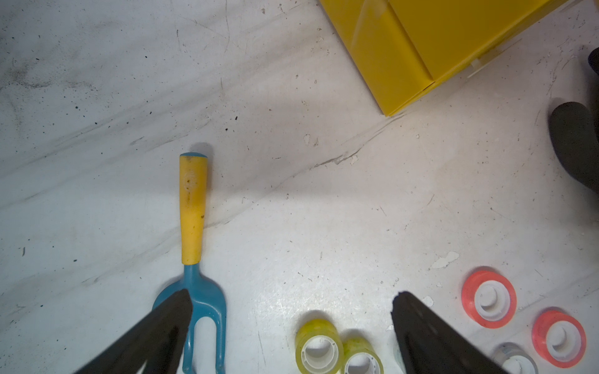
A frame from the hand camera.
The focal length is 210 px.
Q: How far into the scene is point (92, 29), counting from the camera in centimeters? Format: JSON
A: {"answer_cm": 22.7}
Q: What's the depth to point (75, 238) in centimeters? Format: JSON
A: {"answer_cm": 21.7}
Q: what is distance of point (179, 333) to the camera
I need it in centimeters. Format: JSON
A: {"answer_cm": 8.5}
